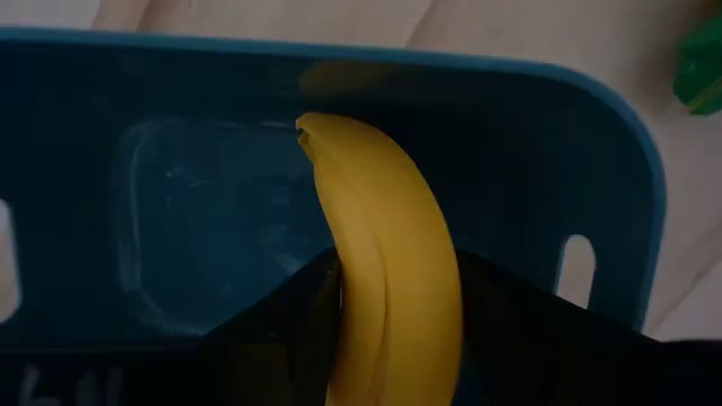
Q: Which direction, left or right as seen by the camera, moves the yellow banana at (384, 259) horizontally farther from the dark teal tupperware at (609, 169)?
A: Left
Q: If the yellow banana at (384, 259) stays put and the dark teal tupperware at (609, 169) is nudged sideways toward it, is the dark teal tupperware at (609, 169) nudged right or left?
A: Left
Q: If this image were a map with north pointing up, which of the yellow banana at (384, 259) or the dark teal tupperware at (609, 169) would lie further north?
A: The dark teal tupperware
